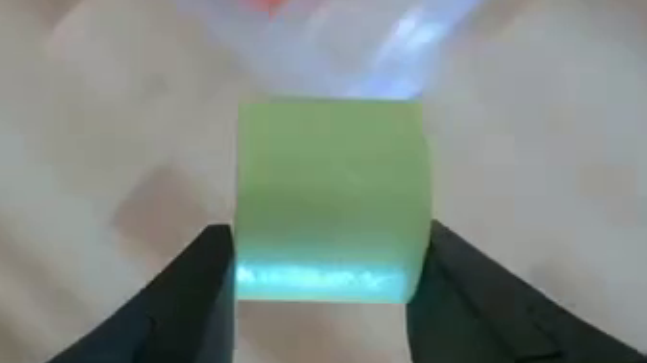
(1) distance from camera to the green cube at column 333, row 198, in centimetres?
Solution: about 9.0 centimetres
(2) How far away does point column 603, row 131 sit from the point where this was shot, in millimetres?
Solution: about 298 millimetres
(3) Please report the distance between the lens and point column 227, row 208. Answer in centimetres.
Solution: about 26.8 centimetres
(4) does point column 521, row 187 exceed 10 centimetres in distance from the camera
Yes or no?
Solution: yes
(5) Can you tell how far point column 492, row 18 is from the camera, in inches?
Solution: about 11.2 inches
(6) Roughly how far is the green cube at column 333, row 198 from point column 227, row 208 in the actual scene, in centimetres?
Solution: about 18.3 centimetres
